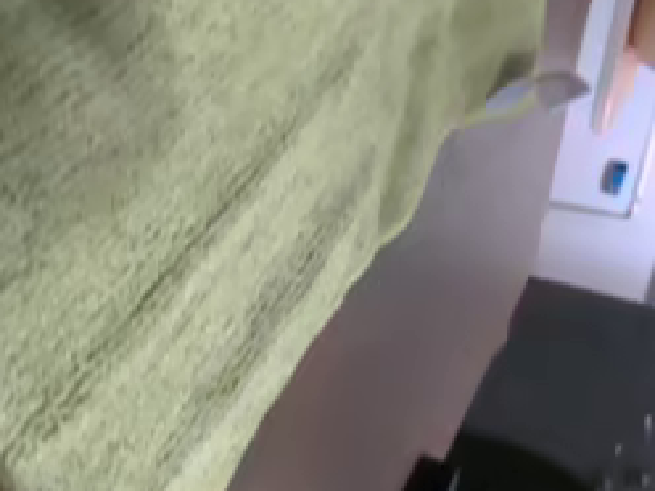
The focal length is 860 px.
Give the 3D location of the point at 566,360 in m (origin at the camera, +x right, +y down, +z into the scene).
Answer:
(0.973, 0.470, 3.519)

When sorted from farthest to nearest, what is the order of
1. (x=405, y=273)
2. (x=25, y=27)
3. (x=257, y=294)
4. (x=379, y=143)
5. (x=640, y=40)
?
1. (x=640, y=40)
2. (x=405, y=273)
3. (x=379, y=143)
4. (x=257, y=294)
5. (x=25, y=27)

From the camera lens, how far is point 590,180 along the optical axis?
3459mm

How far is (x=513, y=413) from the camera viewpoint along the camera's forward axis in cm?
356.0

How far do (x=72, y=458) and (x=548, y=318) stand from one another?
356.2 cm

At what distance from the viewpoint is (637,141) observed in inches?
132.65

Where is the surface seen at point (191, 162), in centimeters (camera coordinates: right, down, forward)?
(-2.2, -1.3, 13.8)

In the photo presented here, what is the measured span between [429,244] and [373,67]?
147 mm

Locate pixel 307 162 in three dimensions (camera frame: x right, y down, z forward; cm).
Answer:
(-0.4, -1.8, 18.4)

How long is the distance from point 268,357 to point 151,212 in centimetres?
6.3

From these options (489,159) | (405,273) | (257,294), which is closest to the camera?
(257,294)

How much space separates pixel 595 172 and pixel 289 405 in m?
3.41

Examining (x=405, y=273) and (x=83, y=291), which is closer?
(x=83, y=291)

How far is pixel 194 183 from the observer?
0.461 ft

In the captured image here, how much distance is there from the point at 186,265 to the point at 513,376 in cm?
355.8

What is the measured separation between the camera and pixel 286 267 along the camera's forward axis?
0.615 feet

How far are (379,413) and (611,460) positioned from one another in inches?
134.01

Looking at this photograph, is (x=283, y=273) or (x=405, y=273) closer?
(x=283, y=273)

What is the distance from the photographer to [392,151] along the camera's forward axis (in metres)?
0.24

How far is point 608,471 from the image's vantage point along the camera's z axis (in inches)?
136.01

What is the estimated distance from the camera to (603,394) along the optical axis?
3475 mm

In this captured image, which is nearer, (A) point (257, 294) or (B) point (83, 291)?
(B) point (83, 291)

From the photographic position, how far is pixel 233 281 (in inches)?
6.43
